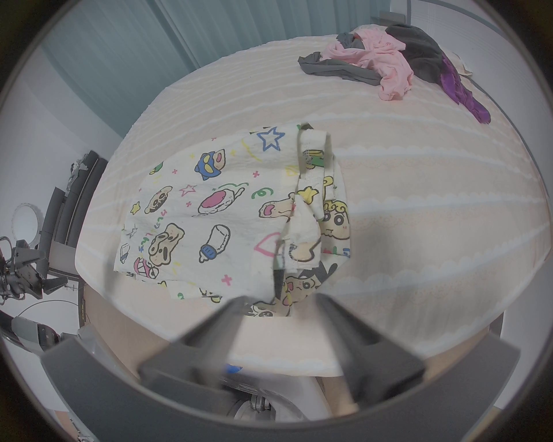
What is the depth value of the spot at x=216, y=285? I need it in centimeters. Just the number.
10.2

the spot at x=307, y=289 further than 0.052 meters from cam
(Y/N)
Y.

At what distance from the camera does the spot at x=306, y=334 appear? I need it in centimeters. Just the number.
11.3

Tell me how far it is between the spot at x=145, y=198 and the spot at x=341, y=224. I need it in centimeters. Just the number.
26.5

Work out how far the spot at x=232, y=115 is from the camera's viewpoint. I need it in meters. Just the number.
0.256

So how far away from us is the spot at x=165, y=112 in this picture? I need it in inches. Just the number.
17.0

